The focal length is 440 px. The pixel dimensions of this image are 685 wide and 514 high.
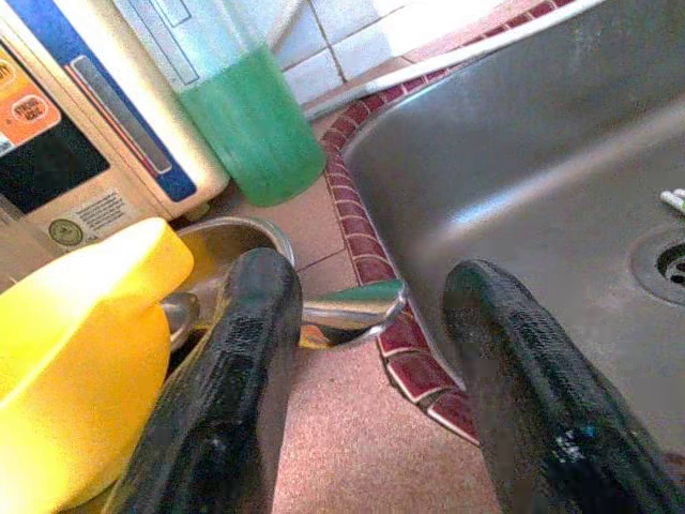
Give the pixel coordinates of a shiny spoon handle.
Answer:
[348, 313]

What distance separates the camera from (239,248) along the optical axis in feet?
0.746

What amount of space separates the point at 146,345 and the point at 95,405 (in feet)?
0.080

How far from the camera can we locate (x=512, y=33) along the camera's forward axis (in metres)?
0.336

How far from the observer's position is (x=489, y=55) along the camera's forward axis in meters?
0.340

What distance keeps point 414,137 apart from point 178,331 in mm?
248

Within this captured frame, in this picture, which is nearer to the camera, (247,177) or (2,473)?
(2,473)

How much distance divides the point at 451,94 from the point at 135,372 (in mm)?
312

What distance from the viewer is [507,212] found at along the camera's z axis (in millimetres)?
398

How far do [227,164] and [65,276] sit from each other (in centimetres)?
11.4

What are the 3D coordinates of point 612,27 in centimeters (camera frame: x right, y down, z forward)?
(21.4, -18.3, 34.1)

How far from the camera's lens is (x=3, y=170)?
0.244 metres

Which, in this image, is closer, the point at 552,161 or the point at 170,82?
the point at 170,82

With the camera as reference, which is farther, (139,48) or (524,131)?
(524,131)

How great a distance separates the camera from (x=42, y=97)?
0.229 m

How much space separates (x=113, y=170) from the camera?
25.4 cm

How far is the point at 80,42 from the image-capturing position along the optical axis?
220 mm

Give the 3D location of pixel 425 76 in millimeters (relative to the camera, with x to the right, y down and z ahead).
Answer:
(65, -146, 348)
